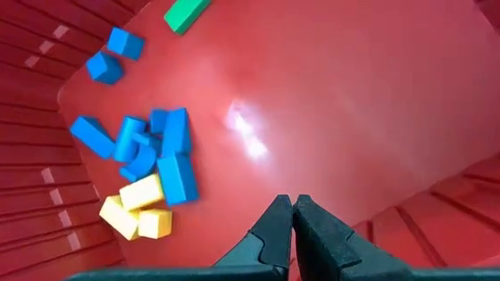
Question: Robot gripper fingers open to 50 mm: is the yellow block located at (141,193) narrow enough to fit between them? True or false?
Answer: true

Question: what's the camera-frame offset from the green block located at (180,14) to the yellow block located at (141,193) (left/right, up/down, forward/back)?
Answer: 39 mm to the left / 165 mm down / 7 mm forward

Question: To get the yellow block located at (141,193) to the small blue block located at (125,44), which way does it have to go in the frame: down or up?
Answer: up

Question: Which side of the image should the small blue block located at (125,44) move toward to become horizontally centred?
Answer: right

